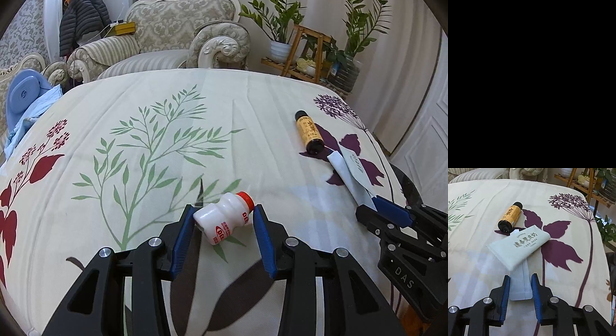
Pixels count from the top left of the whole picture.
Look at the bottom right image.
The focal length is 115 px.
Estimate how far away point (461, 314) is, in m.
0.064
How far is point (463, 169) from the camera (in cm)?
104.0
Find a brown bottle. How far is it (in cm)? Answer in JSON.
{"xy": [510, 217], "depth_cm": 17.2}
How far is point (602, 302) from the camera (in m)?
0.107
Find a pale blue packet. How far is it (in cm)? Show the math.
Pixel: (520, 285)
Opposite edges: (517, 266), (521, 300)
Size in pixels = sqrt((521 - 517)^2 + (300 - 266)^2) = 34 px
Real size: about 3.6 cm
Distance = focal length * real size / size in pixels = 115 * 3.6 / 34 = 12.2 cm
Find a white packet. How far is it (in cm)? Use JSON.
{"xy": [519, 247], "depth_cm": 13.7}
